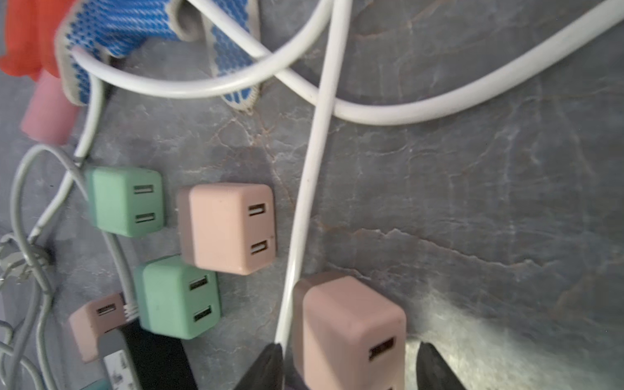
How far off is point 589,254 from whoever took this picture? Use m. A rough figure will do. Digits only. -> 0.08
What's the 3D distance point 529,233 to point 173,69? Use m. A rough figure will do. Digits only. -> 0.21
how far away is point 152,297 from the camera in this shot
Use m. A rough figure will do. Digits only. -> 0.18
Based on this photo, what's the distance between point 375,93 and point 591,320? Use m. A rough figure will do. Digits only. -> 0.11
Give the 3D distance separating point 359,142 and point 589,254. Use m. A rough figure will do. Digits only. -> 0.09
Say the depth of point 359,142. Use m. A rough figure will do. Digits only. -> 0.12
